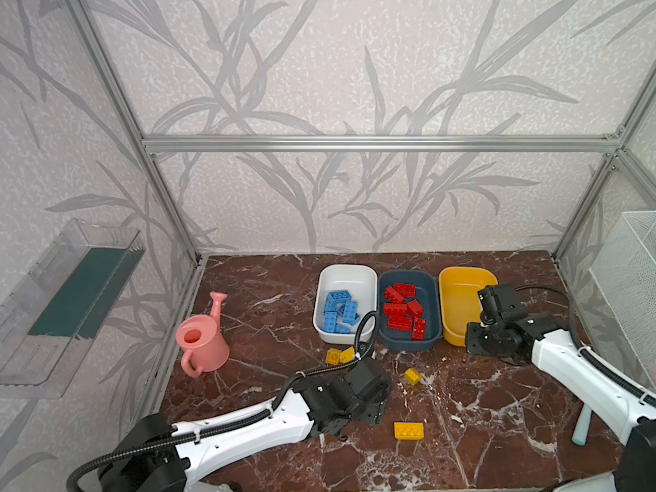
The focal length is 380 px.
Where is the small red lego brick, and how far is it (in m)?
(415, 308), 1.061 m
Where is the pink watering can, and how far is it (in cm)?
(207, 350), 89.1 cm
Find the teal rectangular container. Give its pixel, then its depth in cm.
(427, 285), 109.1 cm
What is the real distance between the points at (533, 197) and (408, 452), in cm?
79.1
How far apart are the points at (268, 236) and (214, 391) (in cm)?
50.4
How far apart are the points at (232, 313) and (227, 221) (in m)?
0.29
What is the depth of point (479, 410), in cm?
90.5
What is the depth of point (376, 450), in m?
0.85
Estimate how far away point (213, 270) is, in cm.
119.9
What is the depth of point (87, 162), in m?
0.80
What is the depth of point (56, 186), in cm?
72.4
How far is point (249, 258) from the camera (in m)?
1.25
